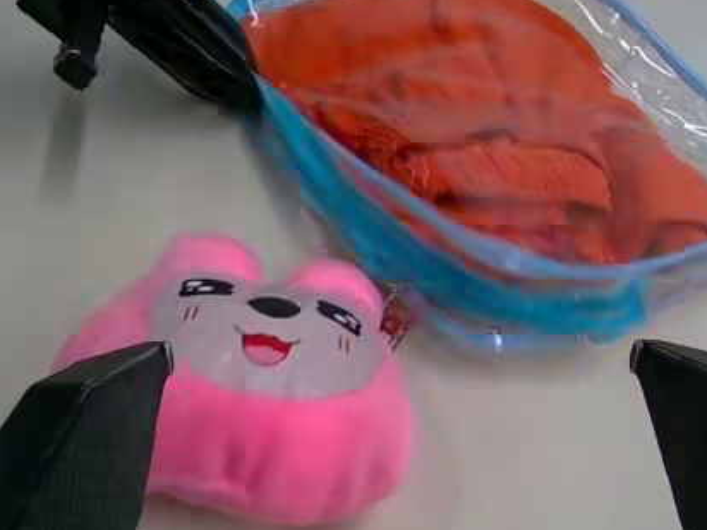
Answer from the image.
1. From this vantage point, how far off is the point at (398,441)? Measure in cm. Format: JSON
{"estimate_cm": 18.0}
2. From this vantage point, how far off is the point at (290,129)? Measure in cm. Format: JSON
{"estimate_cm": 28.3}
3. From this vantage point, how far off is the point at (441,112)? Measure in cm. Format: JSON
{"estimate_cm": 29.1}
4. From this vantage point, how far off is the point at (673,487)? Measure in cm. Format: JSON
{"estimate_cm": 9.0}
